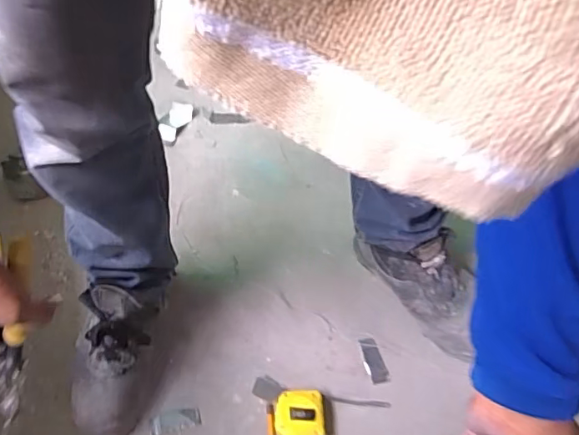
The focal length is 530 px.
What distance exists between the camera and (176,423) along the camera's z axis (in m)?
0.699

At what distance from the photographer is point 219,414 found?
712 mm

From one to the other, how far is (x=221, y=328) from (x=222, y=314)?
0.025 meters

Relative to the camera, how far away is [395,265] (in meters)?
0.795

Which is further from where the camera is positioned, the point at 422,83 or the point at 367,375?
the point at 367,375

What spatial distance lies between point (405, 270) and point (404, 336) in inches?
4.26

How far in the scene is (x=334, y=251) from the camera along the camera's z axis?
2.984ft

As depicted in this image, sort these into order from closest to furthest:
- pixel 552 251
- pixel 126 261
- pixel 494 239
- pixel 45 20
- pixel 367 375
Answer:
pixel 552 251 < pixel 494 239 < pixel 45 20 < pixel 126 261 < pixel 367 375

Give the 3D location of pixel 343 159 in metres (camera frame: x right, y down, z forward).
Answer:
(0.012, -0.013, 0.128)

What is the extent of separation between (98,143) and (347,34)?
0.430 metres

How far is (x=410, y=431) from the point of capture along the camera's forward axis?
2.392ft

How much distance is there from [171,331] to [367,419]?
314 millimetres

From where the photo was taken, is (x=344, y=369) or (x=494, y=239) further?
(x=344, y=369)

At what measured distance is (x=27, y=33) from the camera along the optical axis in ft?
1.369

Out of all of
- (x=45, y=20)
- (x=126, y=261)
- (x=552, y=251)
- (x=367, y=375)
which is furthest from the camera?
(x=367, y=375)

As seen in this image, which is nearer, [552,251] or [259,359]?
[552,251]

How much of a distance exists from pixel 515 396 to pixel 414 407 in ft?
1.372

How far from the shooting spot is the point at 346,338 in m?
0.805

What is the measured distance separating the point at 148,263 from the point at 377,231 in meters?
0.324

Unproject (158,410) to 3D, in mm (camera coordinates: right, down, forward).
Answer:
(-183, 270, 709)

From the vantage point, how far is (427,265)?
780 mm

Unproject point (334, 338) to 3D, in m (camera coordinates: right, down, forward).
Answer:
(0.067, 0.186, 0.805)

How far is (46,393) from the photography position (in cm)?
70.4
